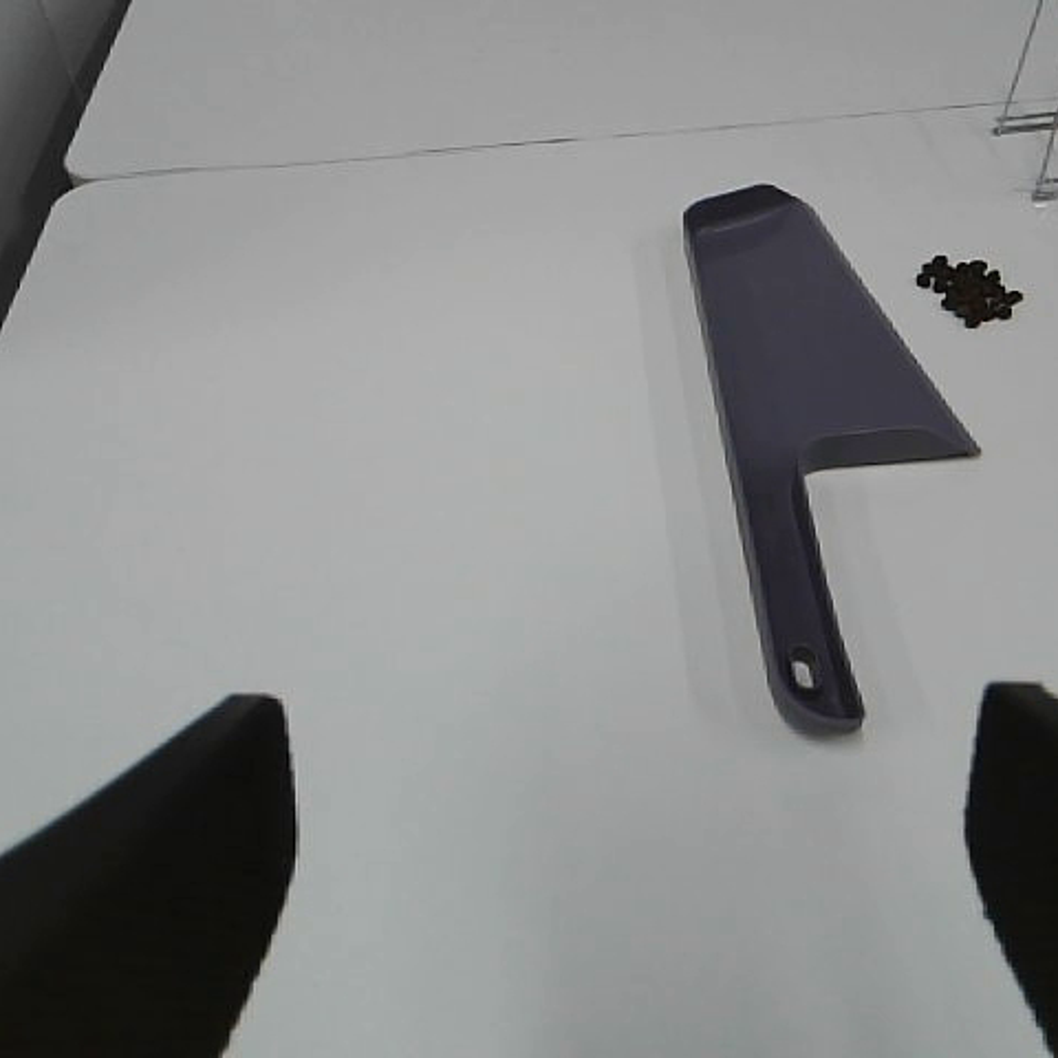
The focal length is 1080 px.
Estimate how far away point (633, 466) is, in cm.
50.5
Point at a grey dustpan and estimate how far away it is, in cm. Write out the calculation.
Position in the image: (807, 375)
Opposite edges: (730, 473), (964, 428)
Size in pixels = √((964 − 730)² + (473 − 428)²) = 238 px
Physical size ≈ 11.4 cm
Distance from the camera = focal length × physical size ÷ size in pixels = 1080 × 11.4 ÷ 238 = 51.7 cm
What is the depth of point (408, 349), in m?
0.570
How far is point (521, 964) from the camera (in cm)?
35.1
